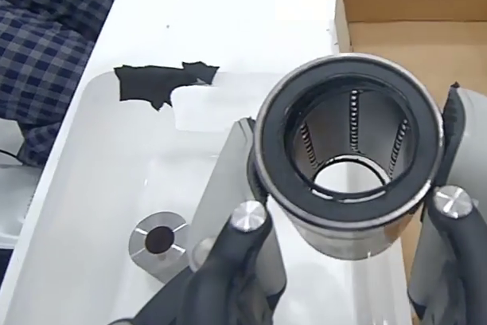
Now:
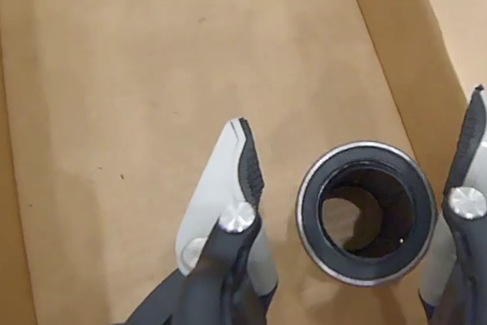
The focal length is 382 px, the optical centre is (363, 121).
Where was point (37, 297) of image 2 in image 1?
hidden
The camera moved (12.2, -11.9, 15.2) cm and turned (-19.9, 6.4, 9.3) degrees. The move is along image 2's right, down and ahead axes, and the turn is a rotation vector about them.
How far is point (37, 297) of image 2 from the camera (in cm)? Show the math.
In image 1: hidden, so can't triangulate
Depth by eye ~ 17.1 cm
